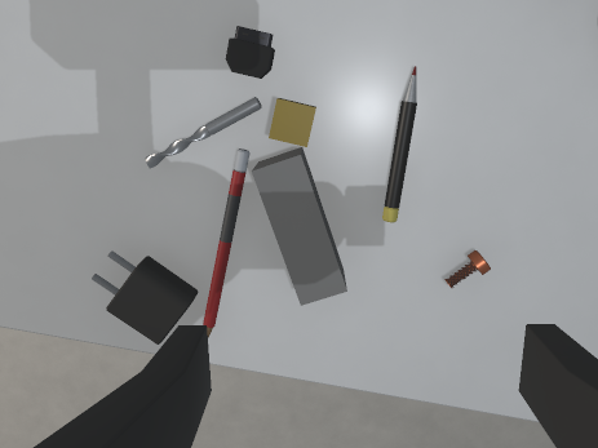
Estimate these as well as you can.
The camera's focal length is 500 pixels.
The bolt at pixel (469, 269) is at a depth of 0.31m.
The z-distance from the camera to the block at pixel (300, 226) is 0.28m.
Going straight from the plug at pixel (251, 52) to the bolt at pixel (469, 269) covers 0.18m.
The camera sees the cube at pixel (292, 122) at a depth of 0.28m.
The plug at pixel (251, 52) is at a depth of 0.28m.
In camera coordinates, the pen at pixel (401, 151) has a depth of 0.29m.
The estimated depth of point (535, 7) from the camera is 0.28m.
